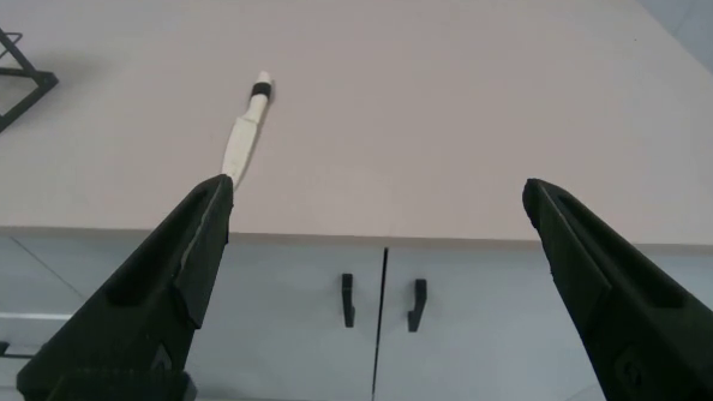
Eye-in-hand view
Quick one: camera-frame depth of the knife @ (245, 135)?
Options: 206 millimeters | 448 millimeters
448 millimeters
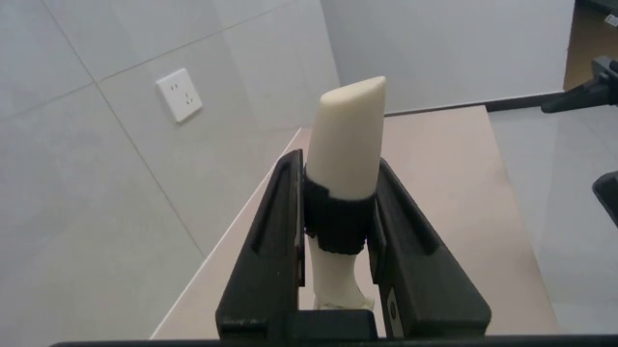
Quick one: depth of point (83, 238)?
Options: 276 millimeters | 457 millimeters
457 millimeters
